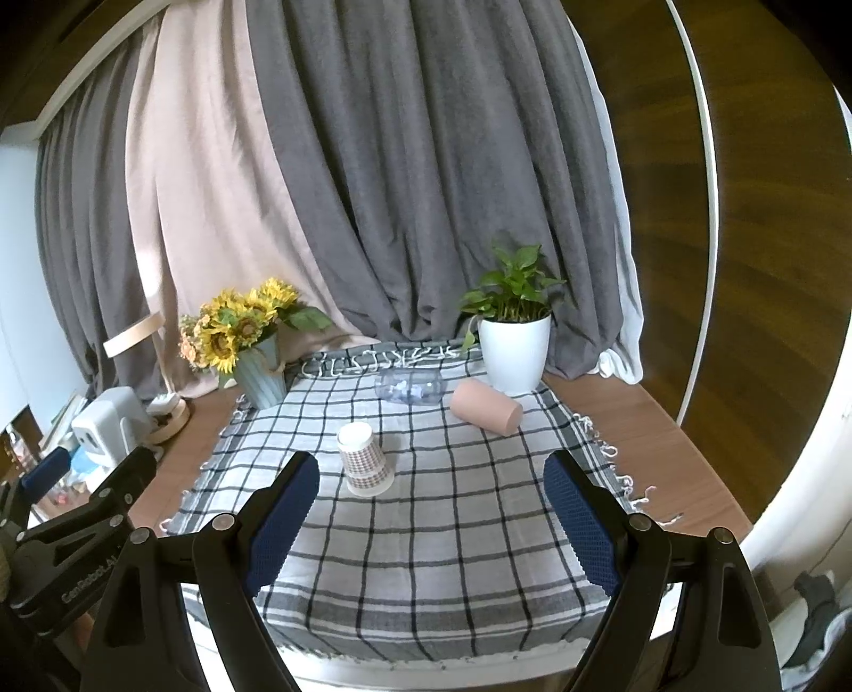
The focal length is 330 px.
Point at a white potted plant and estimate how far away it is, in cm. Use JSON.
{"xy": [510, 304], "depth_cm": 59.3}
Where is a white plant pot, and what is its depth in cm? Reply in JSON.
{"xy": [513, 349], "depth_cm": 57.7}
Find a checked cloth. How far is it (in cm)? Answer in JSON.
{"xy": [459, 563], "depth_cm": 33.6}
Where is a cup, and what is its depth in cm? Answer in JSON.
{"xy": [368, 469], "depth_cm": 43.4}
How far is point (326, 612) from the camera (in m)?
0.283
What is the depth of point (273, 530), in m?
0.075
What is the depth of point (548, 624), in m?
0.248
